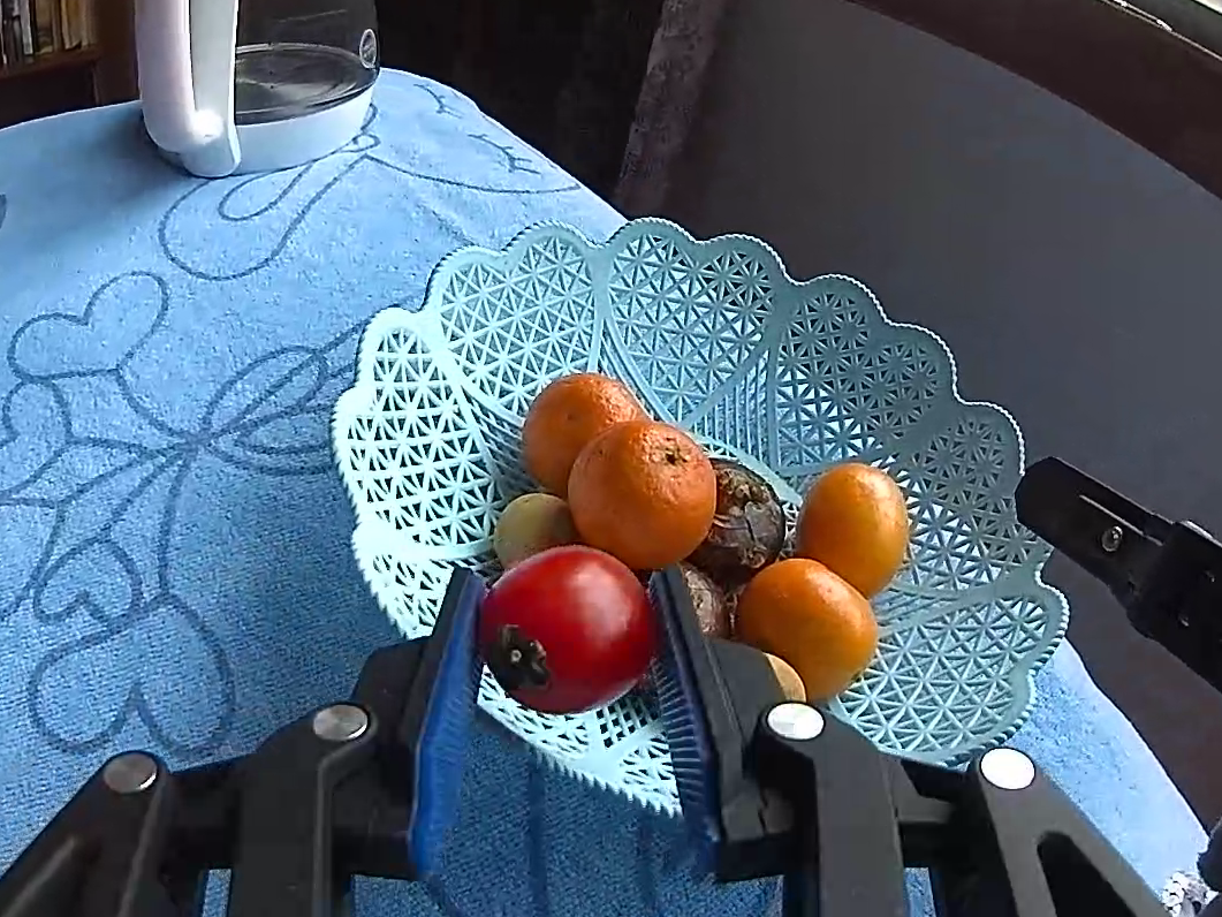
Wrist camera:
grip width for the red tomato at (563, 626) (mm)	28
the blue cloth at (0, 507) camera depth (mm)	176
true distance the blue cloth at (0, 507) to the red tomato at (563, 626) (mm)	199
